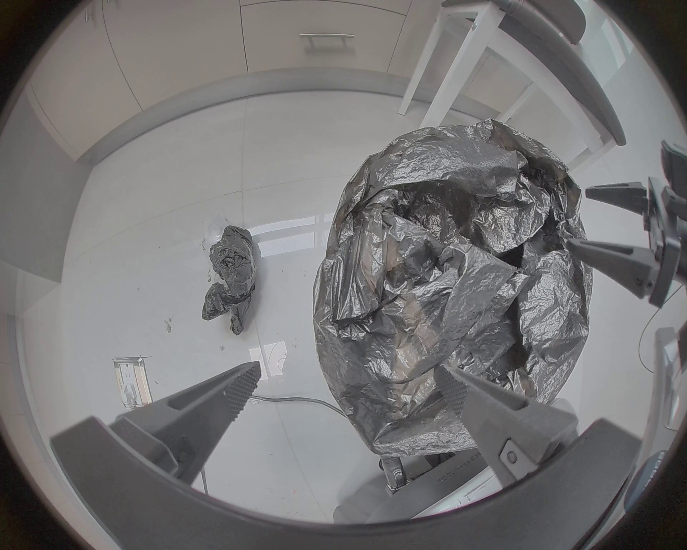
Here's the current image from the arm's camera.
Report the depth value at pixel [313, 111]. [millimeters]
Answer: About 453 mm
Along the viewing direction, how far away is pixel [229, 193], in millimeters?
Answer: About 349 mm
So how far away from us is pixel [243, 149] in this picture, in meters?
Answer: About 0.382 m
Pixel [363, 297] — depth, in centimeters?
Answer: About 8.8 cm
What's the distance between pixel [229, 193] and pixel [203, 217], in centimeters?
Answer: About 7.7 cm
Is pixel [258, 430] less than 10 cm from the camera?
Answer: Nope
